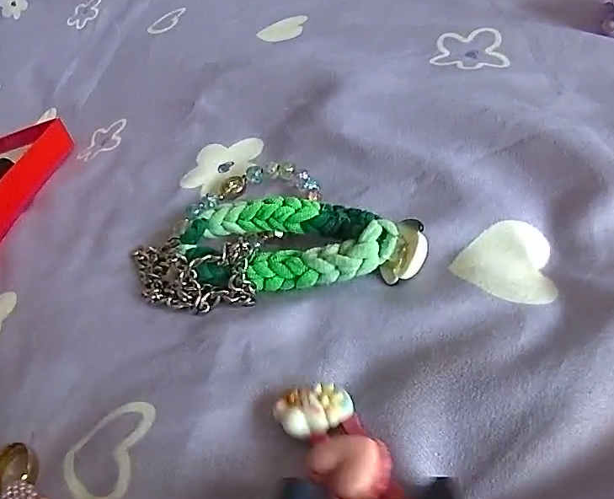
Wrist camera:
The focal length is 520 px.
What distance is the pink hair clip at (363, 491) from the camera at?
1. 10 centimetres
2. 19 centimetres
1
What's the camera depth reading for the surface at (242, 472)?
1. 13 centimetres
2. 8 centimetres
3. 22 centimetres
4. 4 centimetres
1
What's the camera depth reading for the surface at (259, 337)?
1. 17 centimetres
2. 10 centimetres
1
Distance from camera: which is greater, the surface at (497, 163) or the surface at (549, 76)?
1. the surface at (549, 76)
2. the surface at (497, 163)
1
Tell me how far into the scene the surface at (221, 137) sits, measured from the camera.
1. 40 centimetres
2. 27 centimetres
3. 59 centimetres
2
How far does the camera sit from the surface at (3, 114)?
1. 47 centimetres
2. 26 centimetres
1
